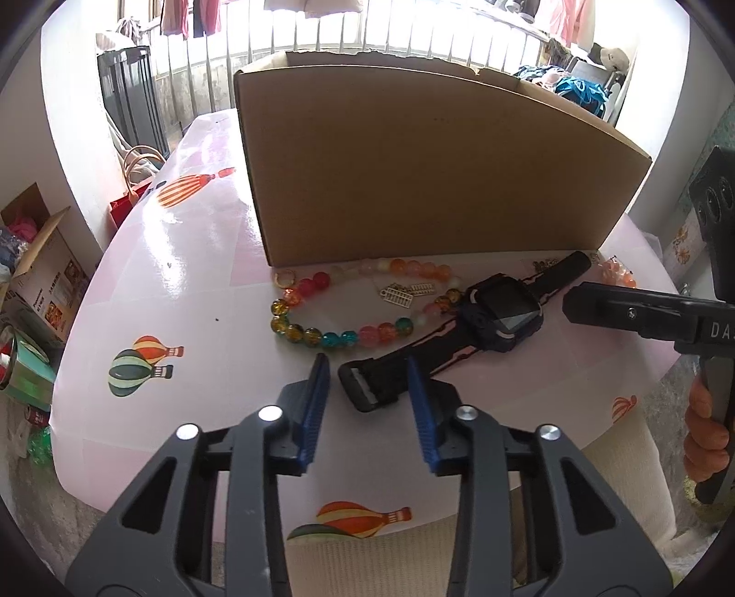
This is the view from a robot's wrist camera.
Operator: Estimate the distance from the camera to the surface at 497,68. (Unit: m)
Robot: Roughly 1.416 m.
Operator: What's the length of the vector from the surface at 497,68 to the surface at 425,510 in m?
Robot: Roughly 2.374 m.
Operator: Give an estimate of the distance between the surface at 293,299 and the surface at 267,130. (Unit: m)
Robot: Roughly 0.087 m.
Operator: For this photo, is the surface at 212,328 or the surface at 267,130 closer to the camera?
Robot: The surface at 267,130.
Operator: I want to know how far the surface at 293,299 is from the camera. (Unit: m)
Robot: Roughly 0.149 m.
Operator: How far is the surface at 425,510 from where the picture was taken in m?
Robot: Roughly 0.092 m.
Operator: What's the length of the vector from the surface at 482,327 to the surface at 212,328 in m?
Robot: Roughly 0.146 m.
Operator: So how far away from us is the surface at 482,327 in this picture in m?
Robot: Roughly 0.139 m.
